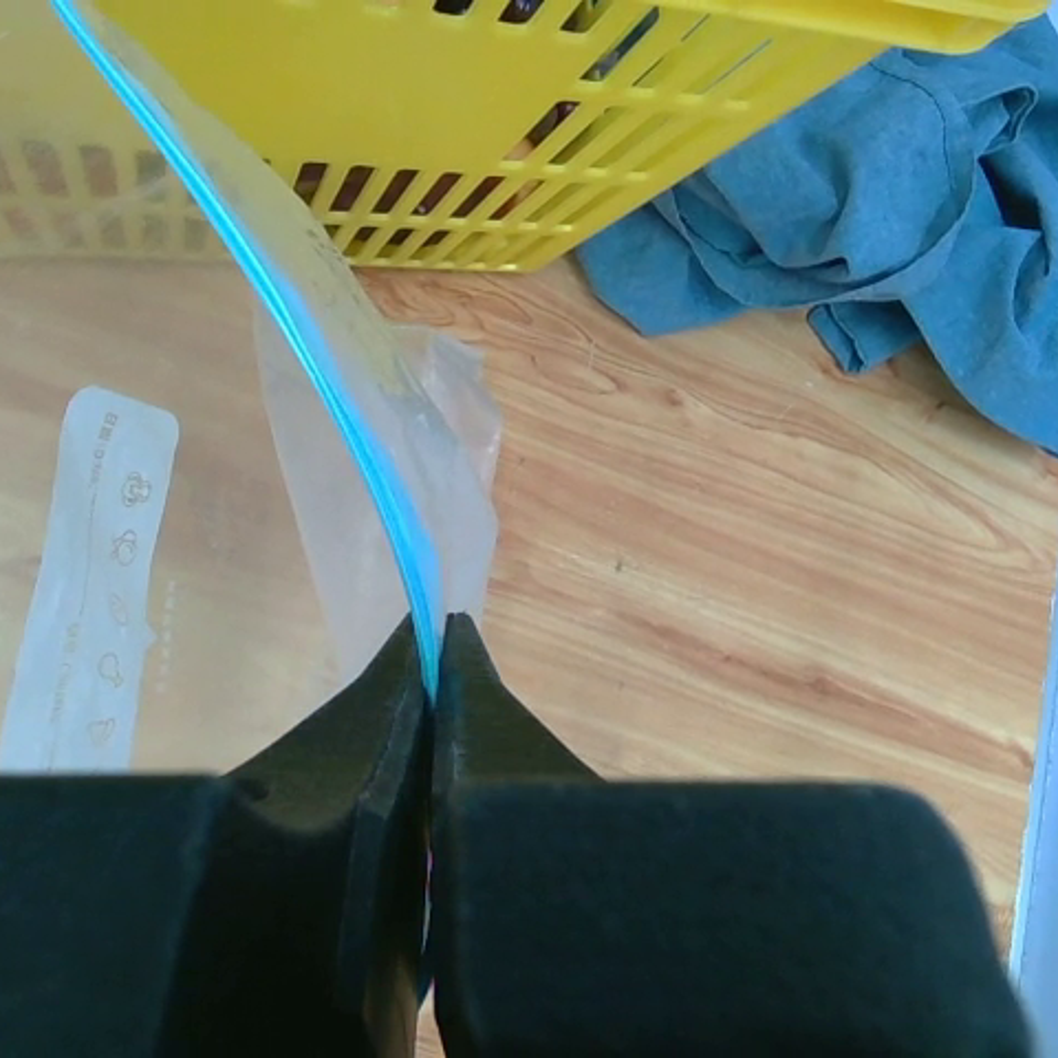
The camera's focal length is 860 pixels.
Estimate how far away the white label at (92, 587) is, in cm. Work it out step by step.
True span ≈ 4.0 cm
Edges: (37, 576), (145, 598)
Span in pixels = √((145 - 37)² + (598 - 576)²) = 110 px
Depth = focal length × true span / span in pixels = 860 × 4.0 / 110 = 31.3 cm
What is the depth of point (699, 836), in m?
0.03
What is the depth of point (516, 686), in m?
0.38
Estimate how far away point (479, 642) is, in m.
0.13
